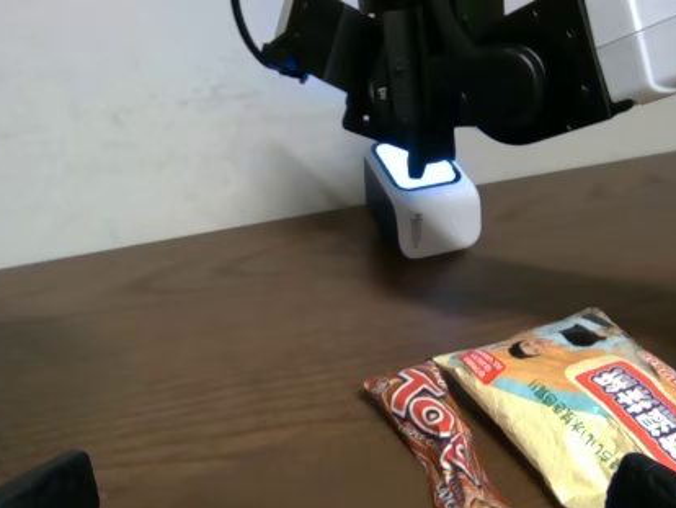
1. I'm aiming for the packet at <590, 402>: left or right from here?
right
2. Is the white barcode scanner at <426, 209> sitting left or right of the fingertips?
right
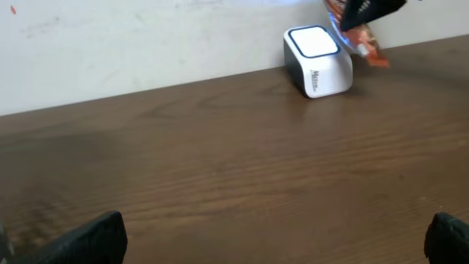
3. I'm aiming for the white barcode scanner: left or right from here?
right
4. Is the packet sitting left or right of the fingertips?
right
